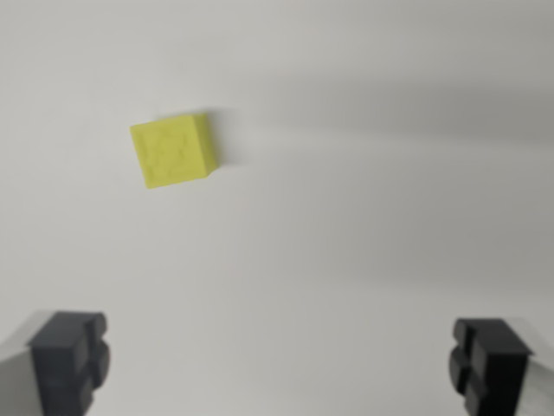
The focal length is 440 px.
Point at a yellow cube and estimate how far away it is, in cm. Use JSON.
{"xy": [171, 150], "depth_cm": 37.3}
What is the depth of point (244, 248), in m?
0.449
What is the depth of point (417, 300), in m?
0.460
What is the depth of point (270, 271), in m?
0.455
